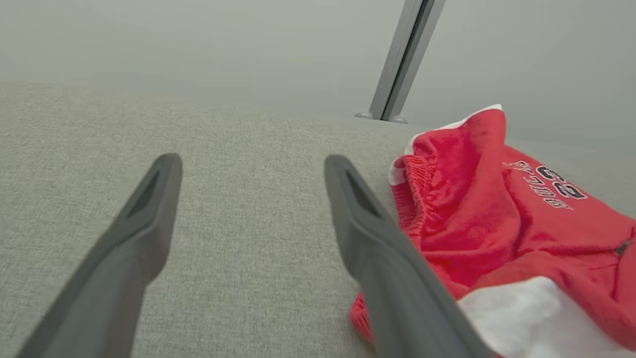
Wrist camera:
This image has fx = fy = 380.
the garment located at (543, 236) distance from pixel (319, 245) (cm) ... 15.2
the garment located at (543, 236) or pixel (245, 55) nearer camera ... garment located at (543, 236)
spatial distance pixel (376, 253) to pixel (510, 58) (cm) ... 79.0
